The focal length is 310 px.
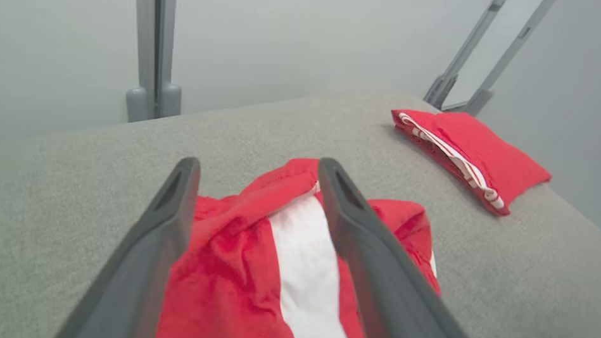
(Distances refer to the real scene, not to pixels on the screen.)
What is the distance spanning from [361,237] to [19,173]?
286 mm

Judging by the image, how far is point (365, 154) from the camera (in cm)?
37.3

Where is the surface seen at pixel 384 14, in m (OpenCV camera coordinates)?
(0.206, -0.379, 0.752)

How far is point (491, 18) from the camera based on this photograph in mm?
968

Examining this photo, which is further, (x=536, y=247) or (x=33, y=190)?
(x=536, y=247)

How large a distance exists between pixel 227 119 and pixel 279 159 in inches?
3.31

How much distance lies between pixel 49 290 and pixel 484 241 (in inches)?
14.77

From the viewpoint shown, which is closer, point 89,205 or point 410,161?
point 89,205

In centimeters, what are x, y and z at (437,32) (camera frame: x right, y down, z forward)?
(40.0, -40.0, 91.6)

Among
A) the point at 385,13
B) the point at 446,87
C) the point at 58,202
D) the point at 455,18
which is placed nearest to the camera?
the point at 58,202

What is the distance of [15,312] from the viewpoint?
6.44 inches

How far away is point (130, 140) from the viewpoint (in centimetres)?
28.8

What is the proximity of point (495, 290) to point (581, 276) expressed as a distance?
135 millimetres

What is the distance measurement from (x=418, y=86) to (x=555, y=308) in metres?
0.900

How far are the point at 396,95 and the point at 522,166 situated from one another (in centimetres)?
20.2

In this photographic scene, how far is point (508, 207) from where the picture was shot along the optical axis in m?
0.372

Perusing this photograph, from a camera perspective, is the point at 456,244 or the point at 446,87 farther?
the point at 446,87

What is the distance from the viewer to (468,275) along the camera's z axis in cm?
29.5

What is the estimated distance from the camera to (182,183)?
0.280 ft

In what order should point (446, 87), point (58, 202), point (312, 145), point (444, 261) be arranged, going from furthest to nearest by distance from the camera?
1. point (446, 87)
2. point (312, 145)
3. point (444, 261)
4. point (58, 202)

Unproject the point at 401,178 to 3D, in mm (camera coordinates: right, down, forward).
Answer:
(113, 11, 362)

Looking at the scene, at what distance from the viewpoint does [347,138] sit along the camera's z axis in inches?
15.25

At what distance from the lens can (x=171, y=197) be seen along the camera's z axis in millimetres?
83
